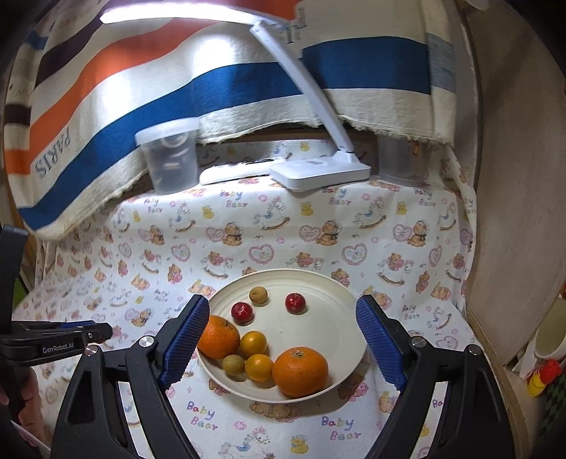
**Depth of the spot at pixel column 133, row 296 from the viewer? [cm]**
29.5

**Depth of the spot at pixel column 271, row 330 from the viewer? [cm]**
23.8

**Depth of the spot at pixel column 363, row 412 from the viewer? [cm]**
14.0

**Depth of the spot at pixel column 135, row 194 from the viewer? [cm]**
31.1

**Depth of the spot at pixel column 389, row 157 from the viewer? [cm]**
26.5

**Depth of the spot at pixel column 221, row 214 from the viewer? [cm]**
27.9

